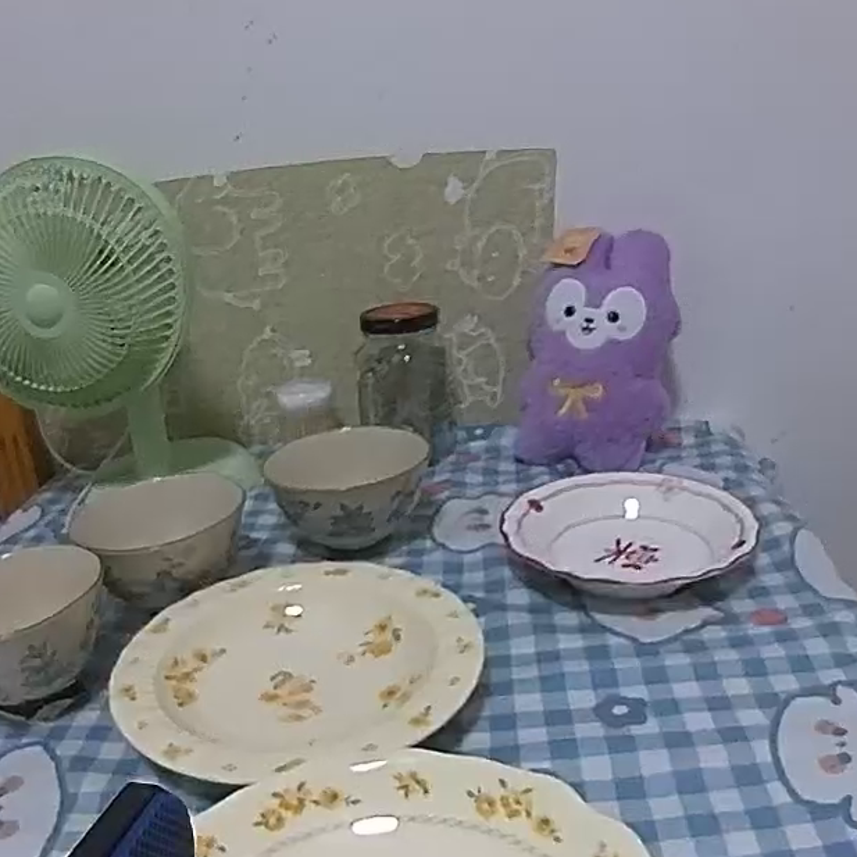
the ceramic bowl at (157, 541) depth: 22.6 inches
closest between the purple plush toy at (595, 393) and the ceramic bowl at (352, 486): the ceramic bowl
